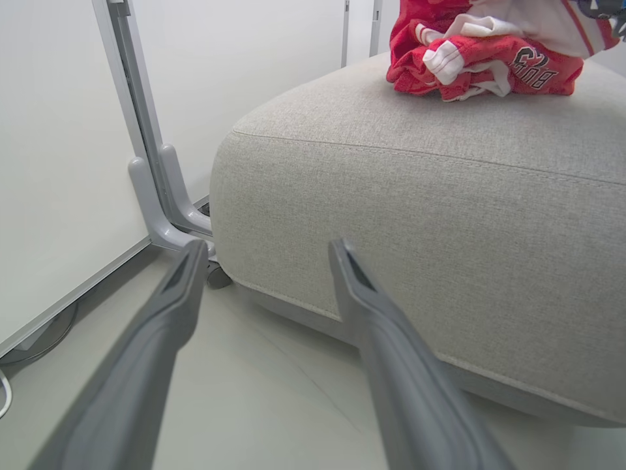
[request] Which is closer: point column 50, row 71, point column 201, row 221? Tell me briefly.
[reply] Closer: point column 50, row 71
[request] What distance is point column 567, row 203 from the camera at? Tell me briefly.
[reply] 26.1 centimeters.
[request] Which sits further from the lens, point column 123, row 163 or the grey seat at column 446, row 215? Tell me briefly.
[reply] Point column 123, row 163, it's more distant.
[request] Where along the depth axis is point column 160, row 343, counting from the camera? Tell me briefly.
[reply] Somewhere near 7.0 centimeters.
[request] Between point column 530, row 113 and point column 10, row 356, what's closest to the camera? Tell me briefly.
[reply] Point column 530, row 113 is closer to the camera.
